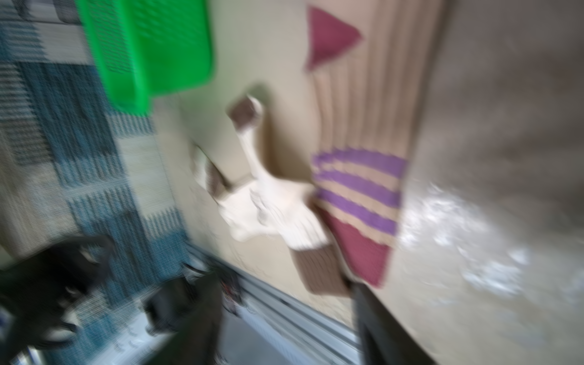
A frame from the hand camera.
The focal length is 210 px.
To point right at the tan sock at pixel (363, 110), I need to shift 2.0 inches right and 2.5 inches up.
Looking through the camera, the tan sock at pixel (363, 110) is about 5.6 inches away.
